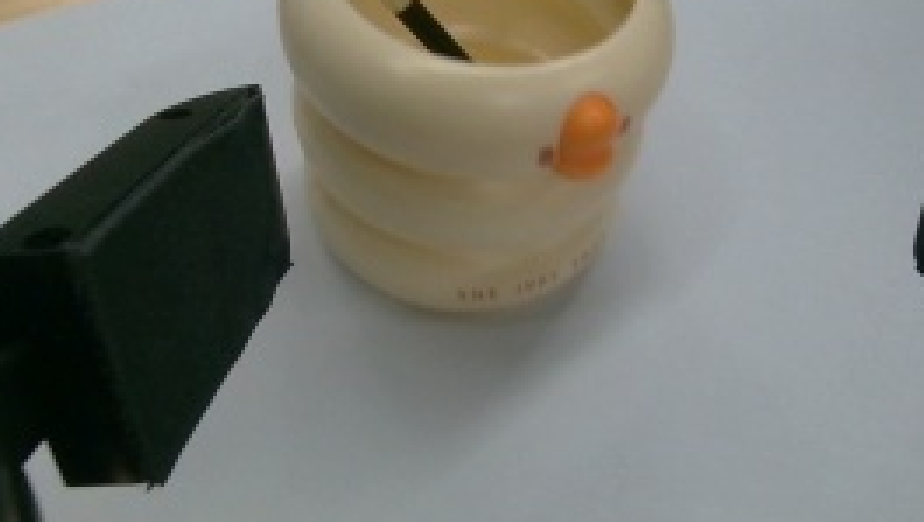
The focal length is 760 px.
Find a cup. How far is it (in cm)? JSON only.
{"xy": [470, 155], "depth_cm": 17.1}
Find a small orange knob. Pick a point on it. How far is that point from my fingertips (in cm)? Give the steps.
Where the fingertips would meet: pixel (593, 167), depth ≈ 10.8 cm
Small orange knob: pixel (593, 124), depth ≈ 17.3 cm
Ahead = object depth - fingertip depth = 17.3 - 10.8 = 6.5 cm
Right of the fingertips ≈ 0.3 cm
Down from the fingertips ≈ -1.3 cm
Total distance = √(ahead² + right² + down²) = √(6.5² + 0.3² + (-1.3)²) = 6.6 cm
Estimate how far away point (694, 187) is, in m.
0.289
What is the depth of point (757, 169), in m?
0.301
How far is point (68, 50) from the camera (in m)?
0.278
